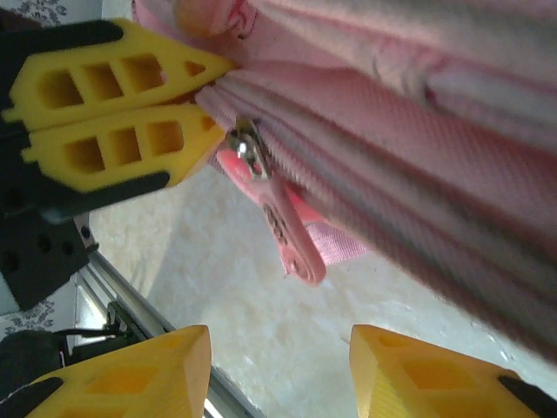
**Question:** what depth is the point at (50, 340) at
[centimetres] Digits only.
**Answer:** 33.4

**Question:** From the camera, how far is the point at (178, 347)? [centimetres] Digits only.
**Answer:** 7.6

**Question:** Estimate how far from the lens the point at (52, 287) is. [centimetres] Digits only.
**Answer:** 11.6

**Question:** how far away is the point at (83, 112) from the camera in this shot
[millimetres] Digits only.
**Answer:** 97

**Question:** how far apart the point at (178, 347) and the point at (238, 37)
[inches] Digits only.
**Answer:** 3.8

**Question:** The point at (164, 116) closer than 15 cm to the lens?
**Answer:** yes

